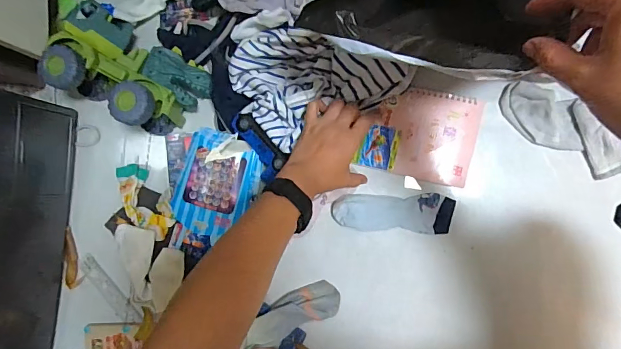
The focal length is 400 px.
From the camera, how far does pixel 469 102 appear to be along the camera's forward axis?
1.932 ft

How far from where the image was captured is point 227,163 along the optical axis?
1.887 ft

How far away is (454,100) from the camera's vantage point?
1.942 feet

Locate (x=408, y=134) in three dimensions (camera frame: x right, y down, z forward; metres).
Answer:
(0.145, -0.059, 0.591)

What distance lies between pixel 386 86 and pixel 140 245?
1.457 ft

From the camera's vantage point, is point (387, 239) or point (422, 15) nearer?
point (422, 15)

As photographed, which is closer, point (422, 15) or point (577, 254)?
point (422, 15)

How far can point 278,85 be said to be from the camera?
0.600 m

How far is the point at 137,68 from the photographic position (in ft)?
1.884

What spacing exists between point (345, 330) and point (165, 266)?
297mm

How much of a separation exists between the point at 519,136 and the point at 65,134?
686mm

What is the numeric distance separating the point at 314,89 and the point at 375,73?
0.093 meters

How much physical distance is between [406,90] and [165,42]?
1.233 ft

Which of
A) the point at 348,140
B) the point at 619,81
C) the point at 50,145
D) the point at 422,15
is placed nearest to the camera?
the point at 619,81

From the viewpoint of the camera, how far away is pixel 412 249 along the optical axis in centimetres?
59.5

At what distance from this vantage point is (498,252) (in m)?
0.581

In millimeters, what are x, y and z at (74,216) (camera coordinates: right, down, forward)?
(-393, 71, 648)

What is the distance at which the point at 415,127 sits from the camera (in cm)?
59.2

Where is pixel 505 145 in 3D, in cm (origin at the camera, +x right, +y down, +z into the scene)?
(28.2, -4.1, 58.3)

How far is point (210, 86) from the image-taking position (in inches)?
23.31

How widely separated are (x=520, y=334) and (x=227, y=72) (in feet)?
1.909

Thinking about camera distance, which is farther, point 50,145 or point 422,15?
point 50,145

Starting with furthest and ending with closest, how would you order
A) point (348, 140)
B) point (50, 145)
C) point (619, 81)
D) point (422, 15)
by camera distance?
point (50, 145) > point (348, 140) > point (422, 15) > point (619, 81)
